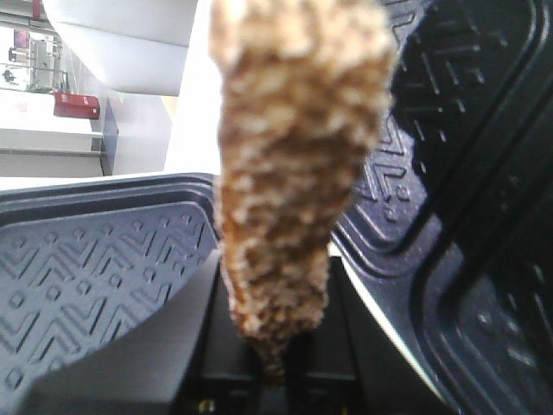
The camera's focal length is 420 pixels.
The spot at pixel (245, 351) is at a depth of 8.1 centimeters.
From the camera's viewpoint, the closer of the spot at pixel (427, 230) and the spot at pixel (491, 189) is the spot at pixel (491, 189).
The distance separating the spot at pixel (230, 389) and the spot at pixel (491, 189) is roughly 10.6 centimeters.
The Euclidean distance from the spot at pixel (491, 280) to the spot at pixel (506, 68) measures 6.8 centimeters.
